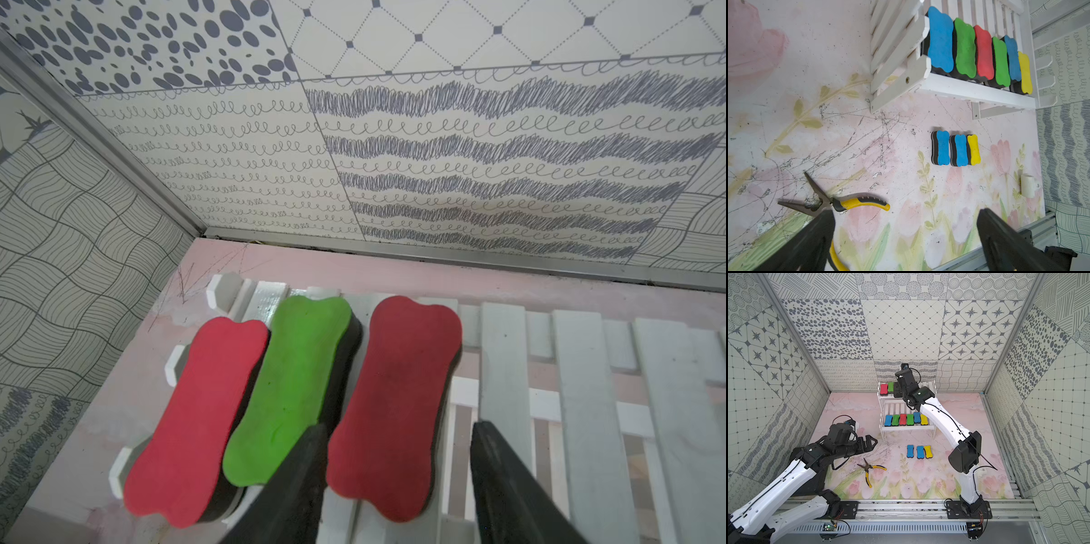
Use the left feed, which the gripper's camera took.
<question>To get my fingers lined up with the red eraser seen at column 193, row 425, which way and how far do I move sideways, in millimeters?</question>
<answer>Close to 80mm to the left.</answer>
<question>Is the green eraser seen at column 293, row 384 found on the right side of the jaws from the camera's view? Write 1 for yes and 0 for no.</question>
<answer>0</answer>
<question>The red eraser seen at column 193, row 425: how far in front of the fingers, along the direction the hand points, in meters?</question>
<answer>About 0.018m.</answer>
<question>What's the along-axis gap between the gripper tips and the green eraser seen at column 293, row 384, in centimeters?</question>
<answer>About 2.5cm, forward only.</answer>
